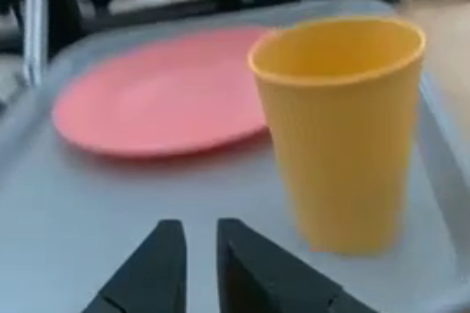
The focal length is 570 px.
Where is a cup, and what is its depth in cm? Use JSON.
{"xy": [340, 112], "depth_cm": 24.7}
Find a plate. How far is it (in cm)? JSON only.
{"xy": [166, 103], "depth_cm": 51.2}
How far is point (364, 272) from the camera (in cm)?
28.8
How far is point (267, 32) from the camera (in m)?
0.593
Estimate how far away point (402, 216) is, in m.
0.316
